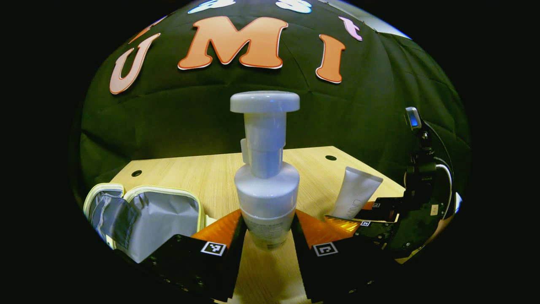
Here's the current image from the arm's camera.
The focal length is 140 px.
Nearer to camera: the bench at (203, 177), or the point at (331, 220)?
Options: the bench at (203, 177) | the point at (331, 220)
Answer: the point at (331, 220)
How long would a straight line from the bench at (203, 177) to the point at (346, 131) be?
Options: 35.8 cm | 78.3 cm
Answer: 78.3 cm
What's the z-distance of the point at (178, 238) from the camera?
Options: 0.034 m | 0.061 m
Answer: 0.061 m
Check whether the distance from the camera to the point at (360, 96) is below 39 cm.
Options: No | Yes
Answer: No
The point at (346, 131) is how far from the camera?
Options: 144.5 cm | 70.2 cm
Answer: 70.2 cm
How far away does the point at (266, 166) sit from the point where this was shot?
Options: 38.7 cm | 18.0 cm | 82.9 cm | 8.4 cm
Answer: 8.4 cm
